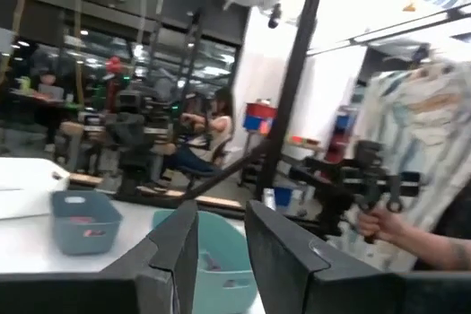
How far does the arm still need to advance before the fingertips are even with the small blue-grey bin seen at column 89, row 228?
Answer: approximately 31.7 centimeters
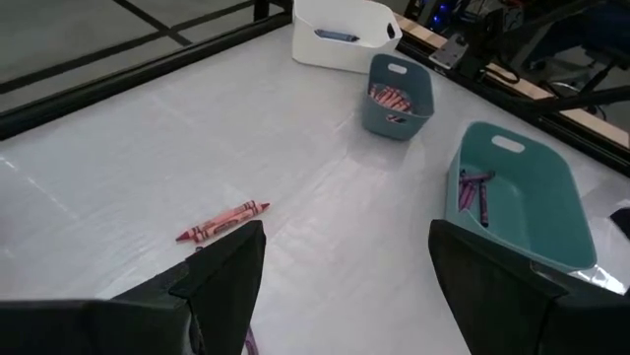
How far does the arm still need to advance before the fingertips are even with the teal tray seen at column 538, row 226?
Answer: approximately 29.5 centimeters
